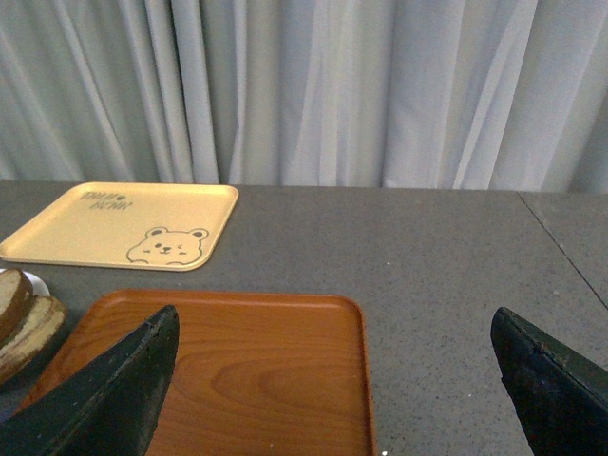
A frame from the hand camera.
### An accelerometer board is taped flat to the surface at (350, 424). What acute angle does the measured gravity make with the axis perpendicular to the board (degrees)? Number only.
0

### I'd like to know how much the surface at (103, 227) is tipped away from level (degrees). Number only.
0

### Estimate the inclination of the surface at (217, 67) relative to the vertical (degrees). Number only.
0

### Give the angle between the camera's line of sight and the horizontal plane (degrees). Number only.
33

